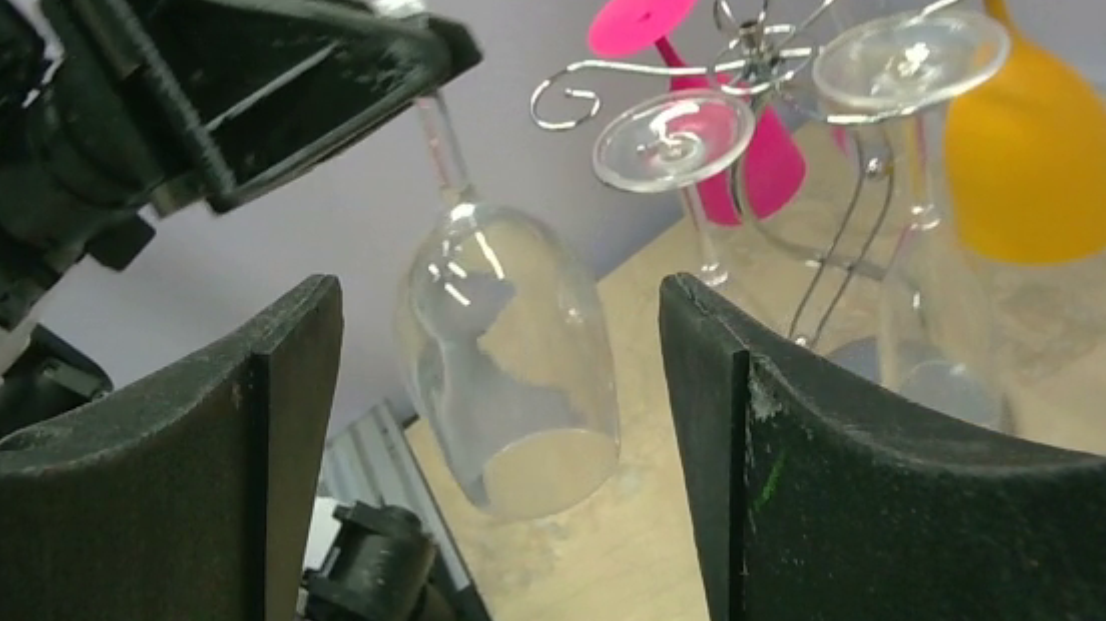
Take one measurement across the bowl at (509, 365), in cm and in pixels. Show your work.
Actual size ≈ 6.3 cm
Edges: (409, 369), (605, 330)
Apparent size = sqrt((605 - 409)^2 + (369 - 330)^2) = 200 px
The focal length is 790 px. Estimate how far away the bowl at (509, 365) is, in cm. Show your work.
Distance = focal length * actual size / apparent size = 790 * 6.3 / 200 = 24.9 cm
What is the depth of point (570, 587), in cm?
58.9
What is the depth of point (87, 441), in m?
0.071
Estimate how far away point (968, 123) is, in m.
0.393
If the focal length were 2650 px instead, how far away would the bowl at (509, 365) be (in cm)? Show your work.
Distance = focal length * actual size / apparent size = 2650 * 6.3 / 200 = 83.5 cm
